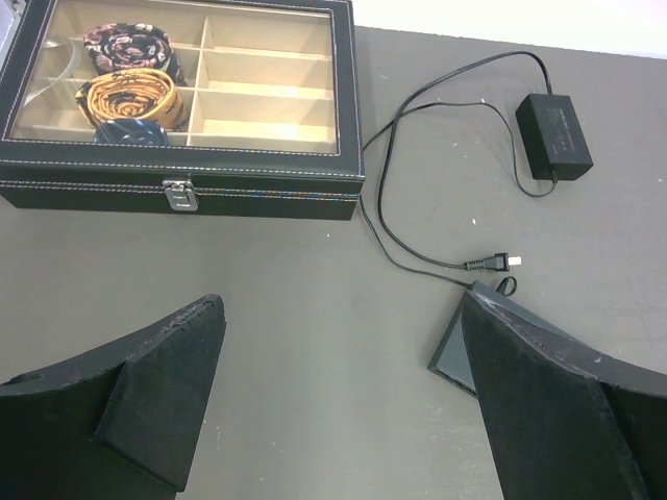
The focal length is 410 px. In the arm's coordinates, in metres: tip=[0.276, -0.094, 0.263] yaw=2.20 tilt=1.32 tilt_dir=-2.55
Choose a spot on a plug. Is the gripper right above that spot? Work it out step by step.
Plug: at (501, 260)
Spot straight below the gripper: (303, 388)
Gap right in the image ≈ 0.202 m
Gap up in the image ≈ 0.130 m
Image right, in the arm's axes = (cos(yaw), sin(yaw)) = (cos(2.20), sin(2.20)) = (-0.589, 0.808)
Image up, in the arm's axes = (-sin(yaw), cos(yaw)) = (-0.808, -0.589)
Move = gap right × image right + gap up × image up = 0.202 × (-0.589, 0.808) + 0.130 × (-0.808, -0.589) = (-0.224, 0.087) m
Target = tip + move = (0.276, -0.094) + (-0.224, 0.087) = (0.052, -0.007) m
Length of the move = √((-0.224)² + 0.087²) = 0.240 m
Lined up (within 0.02 m)? 0.240 ≥ 0.02, so no
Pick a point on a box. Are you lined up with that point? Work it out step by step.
Box: at (214, 106)
Spot straight below the gripper: (303, 388)
Gap right in the image ≈ -0.112 m
Gap up in the image ≈ 0.286 m
Image right, in the arm's axes = (cos(yaw), sin(yaw)) = (cos(2.20), sin(2.20)) = (-0.589, 0.808)
Image up, in the arm's axes = (-sin(yaw), cos(yaw)) = (-0.808, -0.589)
Move = gap right × image right + gap up × image up = -0.112 × (-0.589, 0.808) + 0.286 × (-0.808, -0.589) = (-0.165, -0.259) m
Target = tip + move = (0.276, -0.094) + (-0.165, -0.259) = (0.111, -0.353) m
Length of the move = √((-0.165)² + (-0.259)²) = 0.307 m
Lined up (within 0.02 m)? 0.307 ≥ 0.02, so no
